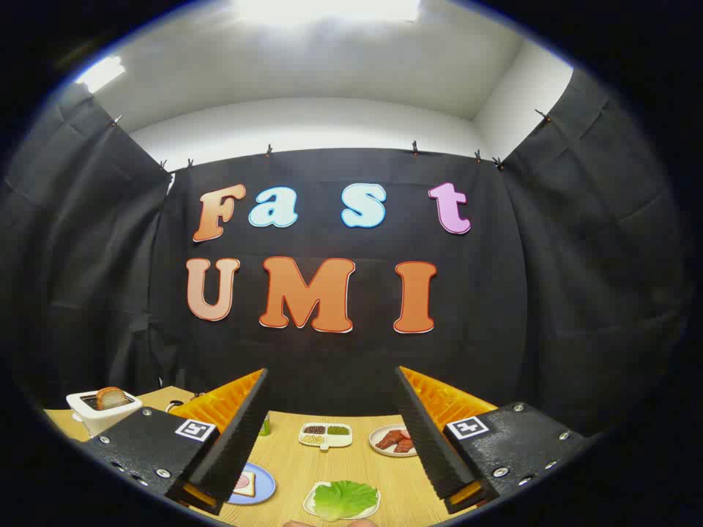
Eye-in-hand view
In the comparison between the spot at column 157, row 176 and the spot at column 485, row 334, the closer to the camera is the spot at column 485, row 334.
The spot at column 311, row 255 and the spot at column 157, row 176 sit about 48.3 inches from each other.
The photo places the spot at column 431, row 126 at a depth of 67.7 inches.
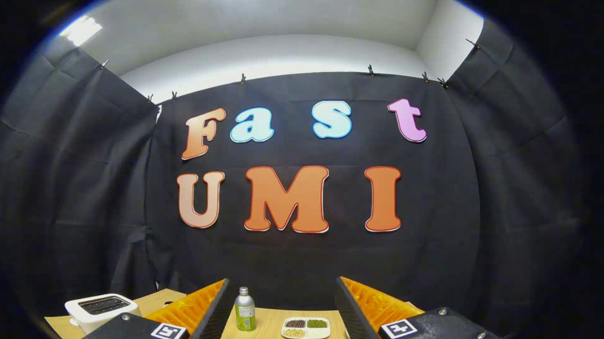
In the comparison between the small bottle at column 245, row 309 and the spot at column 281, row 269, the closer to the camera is the small bottle at column 245, row 309.
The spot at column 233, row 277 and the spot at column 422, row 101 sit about 56.9 inches from each other.
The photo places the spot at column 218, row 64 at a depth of 57.1 inches.
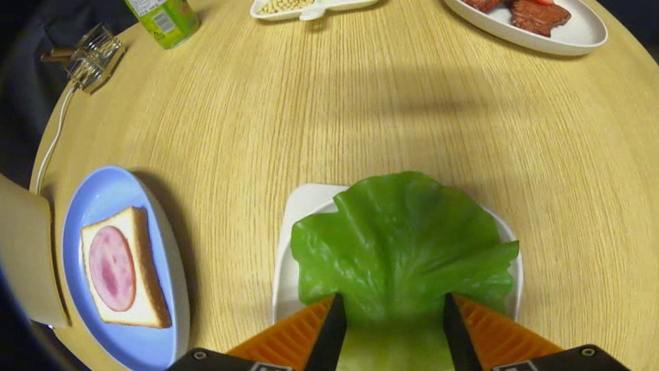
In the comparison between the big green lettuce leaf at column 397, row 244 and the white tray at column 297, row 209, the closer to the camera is the big green lettuce leaf.
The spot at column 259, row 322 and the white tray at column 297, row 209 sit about 3.6 inches from each other.
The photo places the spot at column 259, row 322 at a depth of 6.4 inches.
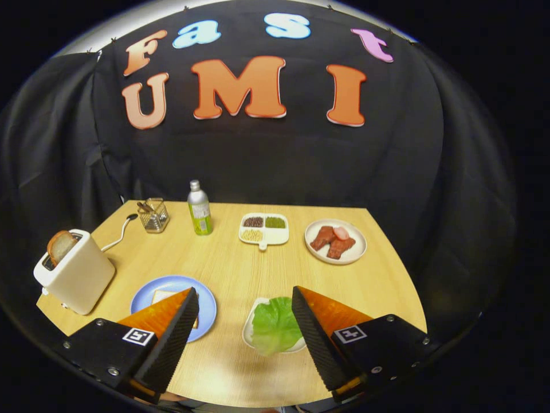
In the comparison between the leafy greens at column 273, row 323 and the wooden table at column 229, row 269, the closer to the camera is the leafy greens.
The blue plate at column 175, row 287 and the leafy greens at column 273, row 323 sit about 10.3 inches from each other.
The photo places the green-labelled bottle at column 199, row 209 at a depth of 20.1 inches.
